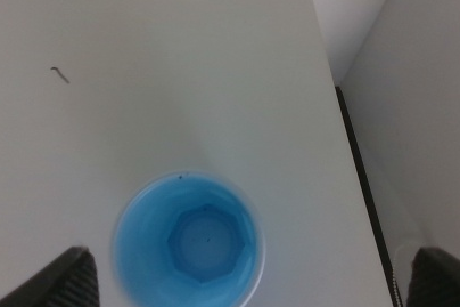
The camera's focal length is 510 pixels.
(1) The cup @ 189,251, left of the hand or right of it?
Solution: left
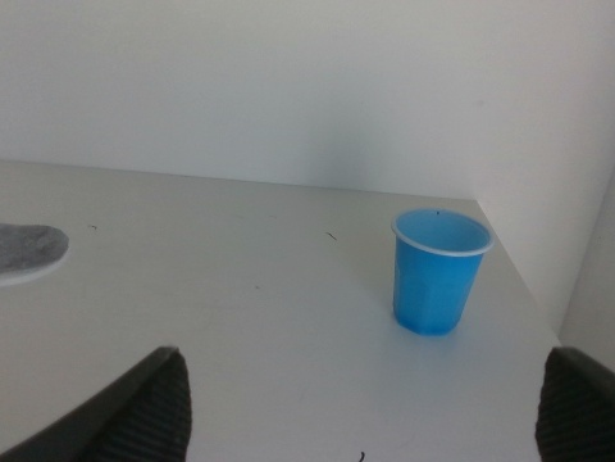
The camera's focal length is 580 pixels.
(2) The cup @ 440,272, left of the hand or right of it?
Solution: right
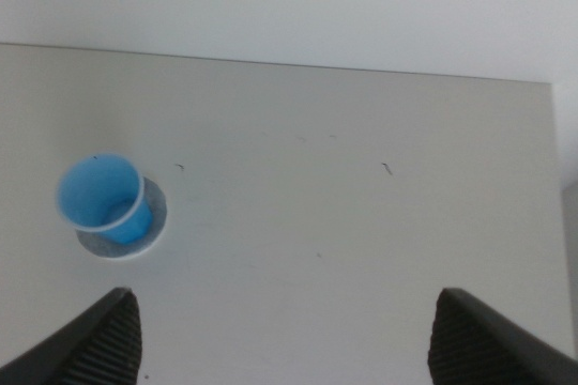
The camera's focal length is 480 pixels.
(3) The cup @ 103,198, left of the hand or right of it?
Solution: left
